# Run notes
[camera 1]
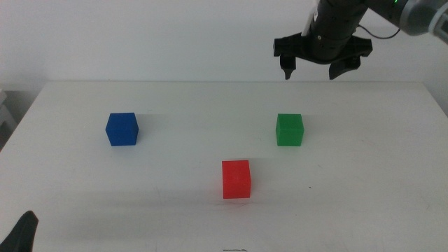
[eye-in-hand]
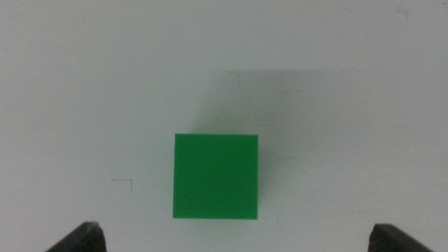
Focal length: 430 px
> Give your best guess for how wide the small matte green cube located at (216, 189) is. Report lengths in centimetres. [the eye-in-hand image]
4.9 centimetres
